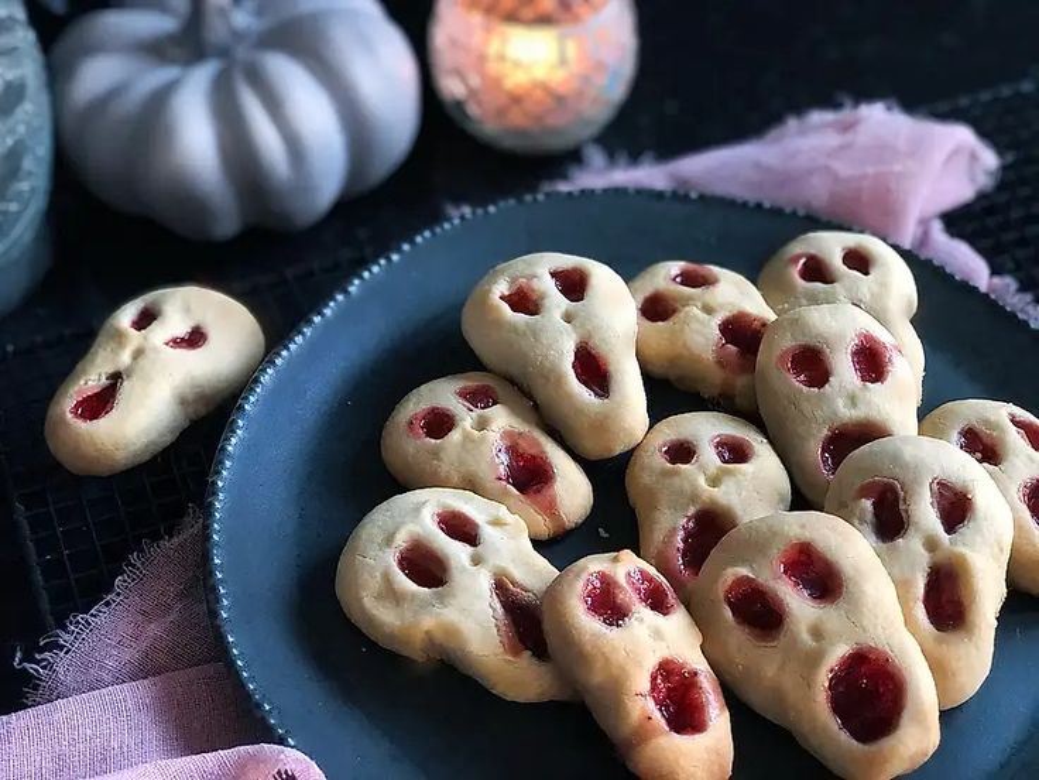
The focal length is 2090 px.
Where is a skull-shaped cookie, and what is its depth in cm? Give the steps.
Pixel: (933, 547)
Endpoints: (894, 437), (981, 680)
Apparent span = √((981 − 894)² + (680 − 437)²) = 258 px
Real span ≈ 5.6 cm
Depth = focal length × real span / apparent span = 2090 × 5.6 / 258 = 45.4 cm
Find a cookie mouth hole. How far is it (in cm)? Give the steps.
Pixel: (867, 694)
Endpoints: (861, 647), (871, 742)
Apparent span = √((871 − 861)² + (742 − 647)²) = 96 px
Real span ≈ 2.0 cm
Depth = focal length × real span / apparent span = 2090 × 2.0 / 96 = 43.5 cm
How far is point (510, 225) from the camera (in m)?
0.557
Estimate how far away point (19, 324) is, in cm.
59.2
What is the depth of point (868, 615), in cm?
43.5
